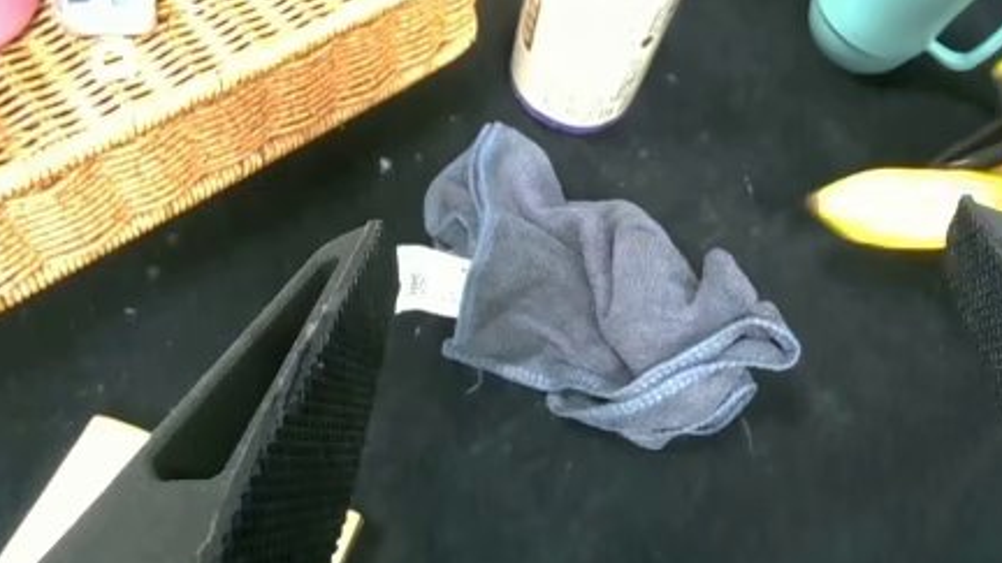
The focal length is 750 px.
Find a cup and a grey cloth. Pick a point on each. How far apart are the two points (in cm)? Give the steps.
Cup: at (868, 28), depth ≈ 39.8 cm
Grey cloth: at (594, 323), depth ≈ 29.0 cm
Difference in the image plane ≈ 20.6 cm
Depth difference = 39.8 - 29.0 = 10.8 cm
Total distance = √(difference in the image plane² + depth difference²) = √(20.6² + 10.8²) = 23.3 cm
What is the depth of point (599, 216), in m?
0.302
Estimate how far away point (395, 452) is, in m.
0.288
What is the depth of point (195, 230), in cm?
30.6
